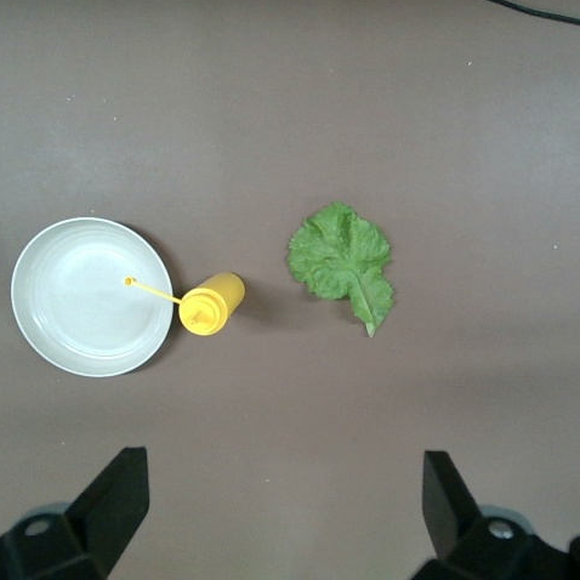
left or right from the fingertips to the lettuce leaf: Right
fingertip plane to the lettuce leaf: 42 cm
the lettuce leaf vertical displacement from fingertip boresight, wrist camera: Up: 6 cm
